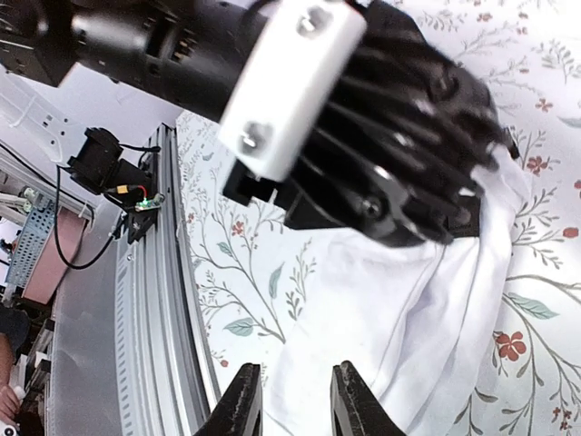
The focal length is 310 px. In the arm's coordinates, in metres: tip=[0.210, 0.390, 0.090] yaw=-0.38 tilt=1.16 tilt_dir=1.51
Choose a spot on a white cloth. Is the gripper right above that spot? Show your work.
White cloth: at (408, 313)
Going straight down, the gripper lands at: (378, 380)
Offset right in the picture ~ 0.022 m
Offset up in the picture ~ 0.032 m
Picture right, in the arm's axes = (cos(yaw), sin(yaw)) = (cos(-0.38), sin(-0.38)) = (0.929, -0.371)
Picture up, in the arm's axes = (-sin(yaw), cos(yaw)) = (0.371, 0.929)
Move = offset right * picture right + offset up * picture up = 0.022 * (0.929, -0.371) + 0.032 * (0.371, 0.929) = (0.032, 0.022) m
Target = tip + move = (0.210, 0.390) + (0.032, 0.022) = (0.242, 0.412) m
Length of the move = sqrt(0.032**2 + 0.022**2) = 0.039 m
Lined up (within 0.02 m)? 0.039 >= 0.02, so no
